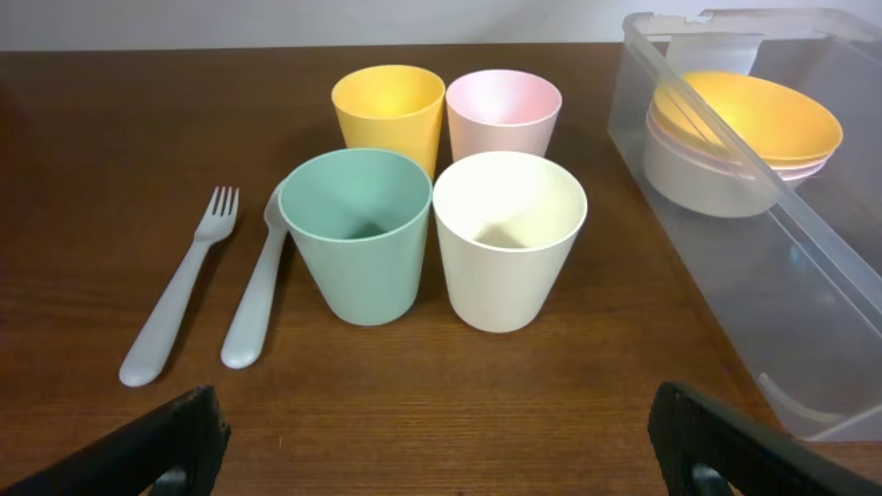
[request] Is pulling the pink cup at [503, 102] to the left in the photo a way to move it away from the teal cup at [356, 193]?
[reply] No
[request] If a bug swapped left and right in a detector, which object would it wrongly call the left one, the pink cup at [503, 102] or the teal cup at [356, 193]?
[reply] The pink cup
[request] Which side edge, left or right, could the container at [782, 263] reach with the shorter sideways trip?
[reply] Right
